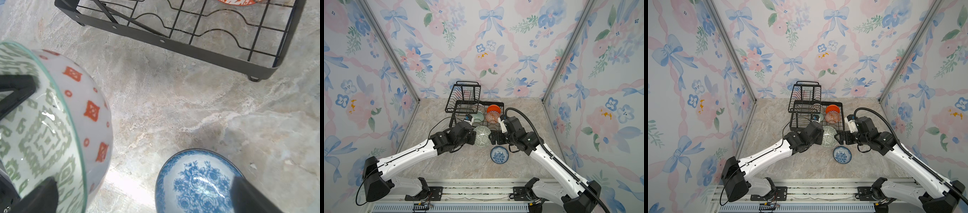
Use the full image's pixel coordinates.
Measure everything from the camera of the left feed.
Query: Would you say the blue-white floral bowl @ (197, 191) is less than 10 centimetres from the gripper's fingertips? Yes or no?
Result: No
